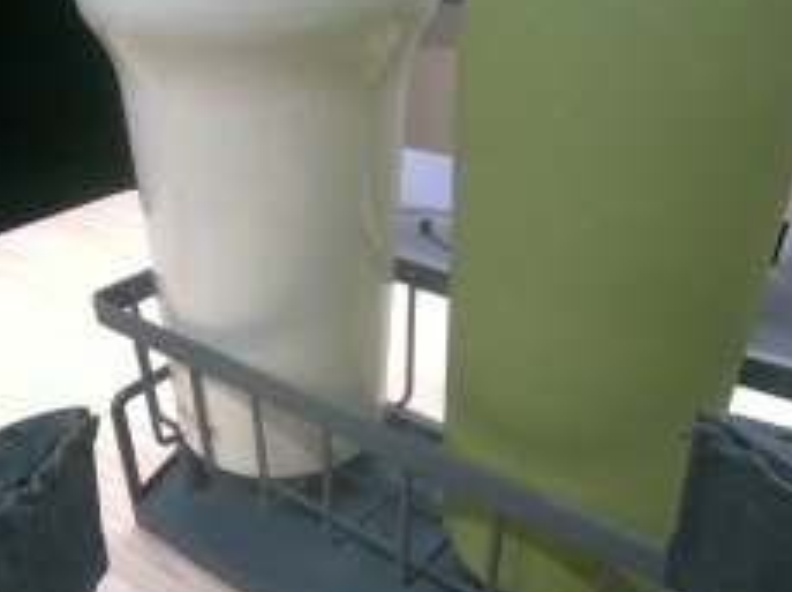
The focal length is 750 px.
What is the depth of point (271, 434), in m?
0.24
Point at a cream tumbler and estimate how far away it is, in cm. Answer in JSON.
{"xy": [261, 60], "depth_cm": 17.8}
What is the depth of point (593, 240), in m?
0.14
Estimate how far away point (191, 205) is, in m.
0.21
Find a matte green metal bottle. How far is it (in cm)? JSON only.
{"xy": [638, 91], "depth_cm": 13.0}
